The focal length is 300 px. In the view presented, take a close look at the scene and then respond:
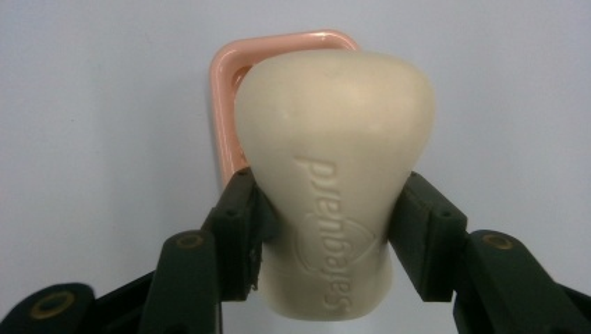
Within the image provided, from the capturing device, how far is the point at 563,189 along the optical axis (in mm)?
198

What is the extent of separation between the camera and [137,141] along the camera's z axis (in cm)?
18.4

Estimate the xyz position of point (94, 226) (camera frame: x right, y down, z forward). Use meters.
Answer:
(-0.121, 0.036, 0.181)

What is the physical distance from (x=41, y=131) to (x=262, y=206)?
0.17 m

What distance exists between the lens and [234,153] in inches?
6.55

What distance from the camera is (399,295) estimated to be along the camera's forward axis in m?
0.19

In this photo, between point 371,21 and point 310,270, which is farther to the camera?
point 371,21

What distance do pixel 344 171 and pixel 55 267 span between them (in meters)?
0.19

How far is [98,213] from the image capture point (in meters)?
0.18

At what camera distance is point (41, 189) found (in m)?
0.18

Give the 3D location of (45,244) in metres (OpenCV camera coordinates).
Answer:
(-0.148, 0.046, 0.178)

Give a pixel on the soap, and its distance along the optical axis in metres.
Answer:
(335, 173), 0.078 metres

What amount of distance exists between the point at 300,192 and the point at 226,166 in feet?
0.31

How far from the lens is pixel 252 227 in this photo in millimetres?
80

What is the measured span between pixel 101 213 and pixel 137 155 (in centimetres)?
4.1

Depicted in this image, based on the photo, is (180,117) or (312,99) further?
(180,117)

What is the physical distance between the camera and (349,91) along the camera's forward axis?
0.08 meters
